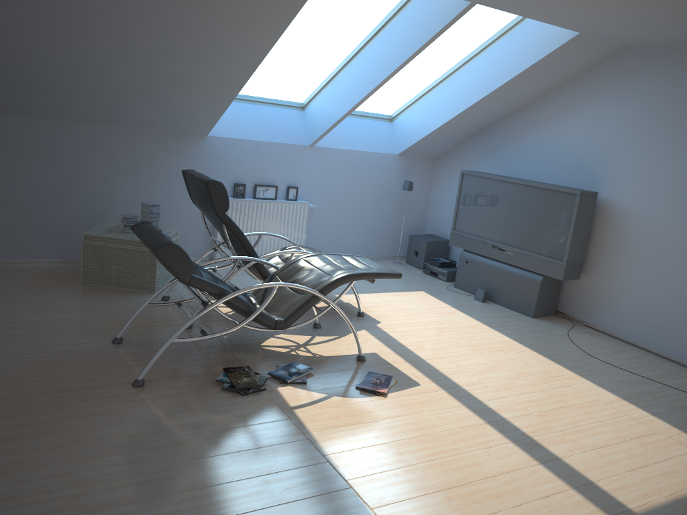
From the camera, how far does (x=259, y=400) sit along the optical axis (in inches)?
152

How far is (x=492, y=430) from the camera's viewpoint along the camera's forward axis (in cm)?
386

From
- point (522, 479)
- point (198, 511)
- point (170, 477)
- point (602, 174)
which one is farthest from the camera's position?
point (602, 174)

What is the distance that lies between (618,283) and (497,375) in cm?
220

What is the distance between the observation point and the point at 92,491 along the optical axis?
2.78 m

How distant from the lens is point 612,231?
6.19 meters

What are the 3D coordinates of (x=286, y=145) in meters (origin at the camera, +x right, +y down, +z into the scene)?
(-0.71, -1.40, 7.41)

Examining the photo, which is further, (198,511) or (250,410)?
(250,410)

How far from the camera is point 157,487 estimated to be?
2872 millimetres

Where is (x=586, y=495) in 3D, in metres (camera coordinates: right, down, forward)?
(1.32, 1.30, 3.25)

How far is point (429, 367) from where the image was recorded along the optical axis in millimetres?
4772

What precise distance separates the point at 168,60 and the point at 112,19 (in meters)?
0.71

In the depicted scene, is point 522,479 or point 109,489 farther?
point 522,479

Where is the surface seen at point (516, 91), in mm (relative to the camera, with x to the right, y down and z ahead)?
(1975, -1898, 6801)

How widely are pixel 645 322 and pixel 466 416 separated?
2894 millimetres

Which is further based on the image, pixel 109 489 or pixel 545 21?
pixel 545 21

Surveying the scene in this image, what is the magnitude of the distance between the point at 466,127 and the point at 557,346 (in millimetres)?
3226

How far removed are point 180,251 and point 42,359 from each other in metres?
1.29

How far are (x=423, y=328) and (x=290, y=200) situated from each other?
274 cm

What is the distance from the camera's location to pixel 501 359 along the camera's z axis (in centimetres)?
515

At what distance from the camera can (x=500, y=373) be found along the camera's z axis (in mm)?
4828

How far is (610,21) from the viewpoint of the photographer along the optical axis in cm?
507

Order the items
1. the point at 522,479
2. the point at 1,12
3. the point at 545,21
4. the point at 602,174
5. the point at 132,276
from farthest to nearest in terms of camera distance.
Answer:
the point at 602,174
the point at 132,276
the point at 545,21
the point at 1,12
the point at 522,479
